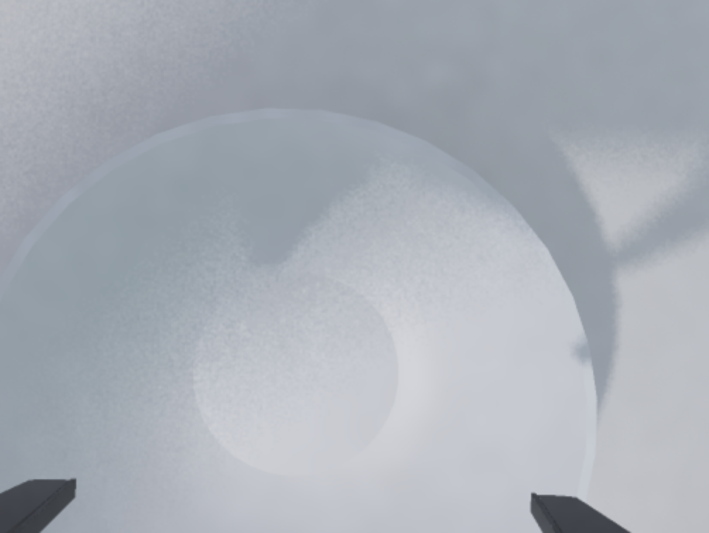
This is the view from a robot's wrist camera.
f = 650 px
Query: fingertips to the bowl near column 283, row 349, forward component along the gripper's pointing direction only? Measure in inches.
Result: approx. 4.0 in
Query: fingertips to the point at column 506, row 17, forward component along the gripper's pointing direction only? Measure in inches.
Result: approx. 4.2 in
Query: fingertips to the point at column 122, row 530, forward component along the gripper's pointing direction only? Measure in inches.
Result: approx. 3.1 in
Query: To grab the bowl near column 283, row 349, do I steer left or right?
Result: left
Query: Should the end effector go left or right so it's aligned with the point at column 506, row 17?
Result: right
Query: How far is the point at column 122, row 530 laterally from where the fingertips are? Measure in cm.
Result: left by 6.7 cm
